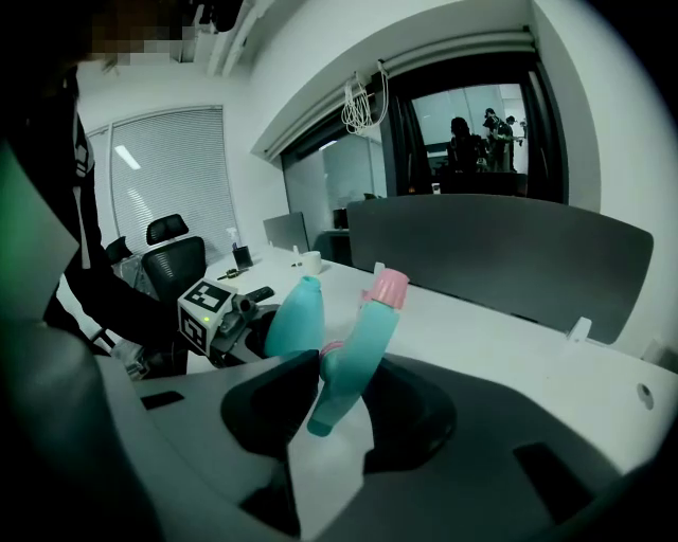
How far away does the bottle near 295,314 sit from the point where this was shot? 0.194 m
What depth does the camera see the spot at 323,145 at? 1.226 m
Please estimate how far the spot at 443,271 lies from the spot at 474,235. 0.114 m
